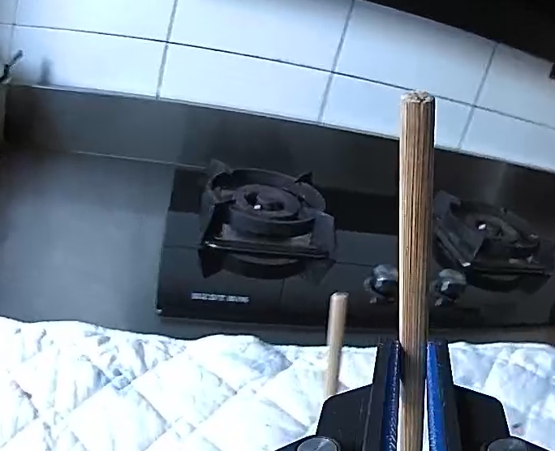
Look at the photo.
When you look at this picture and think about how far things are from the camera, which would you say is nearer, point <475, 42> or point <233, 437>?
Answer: point <233, 437>
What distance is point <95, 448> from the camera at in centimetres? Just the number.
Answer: 38.2
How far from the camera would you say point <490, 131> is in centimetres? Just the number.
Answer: 106.0
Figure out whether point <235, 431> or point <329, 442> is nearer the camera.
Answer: point <329, 442>
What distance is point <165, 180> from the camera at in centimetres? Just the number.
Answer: 90.8
